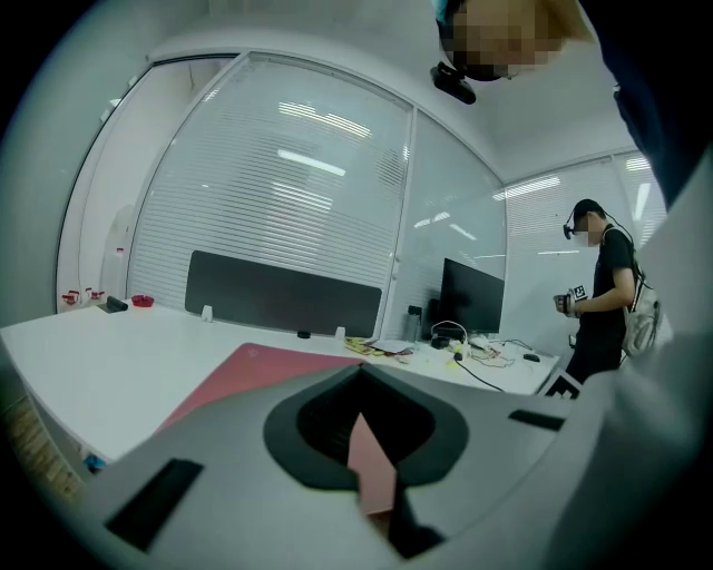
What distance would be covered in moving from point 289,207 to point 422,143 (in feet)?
3.276

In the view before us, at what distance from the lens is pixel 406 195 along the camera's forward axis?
0.833 meters

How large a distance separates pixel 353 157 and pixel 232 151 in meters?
0.576

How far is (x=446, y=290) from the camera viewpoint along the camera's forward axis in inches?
30.65

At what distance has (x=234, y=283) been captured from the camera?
0.544 metres

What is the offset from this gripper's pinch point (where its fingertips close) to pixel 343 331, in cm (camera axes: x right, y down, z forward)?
(-6.6, 14.9, 59.0)

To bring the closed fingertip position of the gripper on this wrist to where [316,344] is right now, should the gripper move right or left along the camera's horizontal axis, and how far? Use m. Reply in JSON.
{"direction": "left", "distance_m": 0.158}

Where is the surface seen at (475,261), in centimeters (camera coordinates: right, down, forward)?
(89.3, -17.5, 111.0)

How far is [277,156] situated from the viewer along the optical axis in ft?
1.970

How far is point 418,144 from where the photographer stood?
2.867 ft

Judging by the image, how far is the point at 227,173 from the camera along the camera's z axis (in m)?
0.525

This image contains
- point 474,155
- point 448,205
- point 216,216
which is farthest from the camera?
point 474,155

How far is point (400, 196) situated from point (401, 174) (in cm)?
14.9

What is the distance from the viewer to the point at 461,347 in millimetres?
605

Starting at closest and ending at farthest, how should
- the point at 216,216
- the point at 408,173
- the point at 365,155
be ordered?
1. the point at 216,216
2. the point at 365,155
3. the point at 408,173

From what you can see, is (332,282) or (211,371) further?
(332,282)

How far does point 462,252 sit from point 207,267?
141.2 cm

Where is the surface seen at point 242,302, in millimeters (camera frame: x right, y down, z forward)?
(-433, 69, 558)

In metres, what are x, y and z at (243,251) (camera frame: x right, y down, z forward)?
(-0.449, -0.131, 0.582)

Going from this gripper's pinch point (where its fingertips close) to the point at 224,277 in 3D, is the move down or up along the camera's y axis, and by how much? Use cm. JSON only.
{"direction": "up", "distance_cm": 7.7}

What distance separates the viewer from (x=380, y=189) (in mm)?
789

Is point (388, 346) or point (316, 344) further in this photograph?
point (388, 346)

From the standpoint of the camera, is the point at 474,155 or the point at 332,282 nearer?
the point at 332,282

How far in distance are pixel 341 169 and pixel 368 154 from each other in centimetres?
20.0

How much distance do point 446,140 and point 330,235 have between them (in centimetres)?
125.8

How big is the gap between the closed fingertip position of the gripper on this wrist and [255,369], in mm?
368

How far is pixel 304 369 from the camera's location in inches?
15.92
